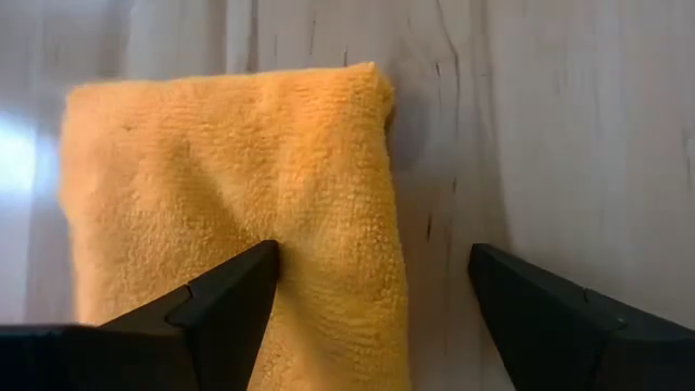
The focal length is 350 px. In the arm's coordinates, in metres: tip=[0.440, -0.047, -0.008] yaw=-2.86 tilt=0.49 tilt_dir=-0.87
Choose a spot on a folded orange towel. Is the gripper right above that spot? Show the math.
Folded orange towel: at (228, 207)
Going straight down, the gripper lands at: (382, 260)
Gap right in the picture ≈ -0.048 m
Gap up in the picture ≈ 0.016 m
Picture right, in the arm's axes = (cos(yaw), sin(yaw)) = (cos(-2.86), sin(-2.86)) = (-0.961, -0.278)
Picture up, in the arm's axes = (-sin(yaw), cos(yaw)) = (0.278, -0.961)
Move = gap right * picture right + gap up * picture up = -0.048 * (-0.961, -0.278) + 0.016 * (0.278, -0.961) = (0.051, -0.002) m
Target = tip + move = (0.440, -0.047) + (0.051, -0.002) = (0.491, -0.049) m
Distance to move = sqrt(0.051^2 + (-0.002)^2) = 0.051 m
Lined up (within 0.02 m)? 0.051 >= 0.02, so no
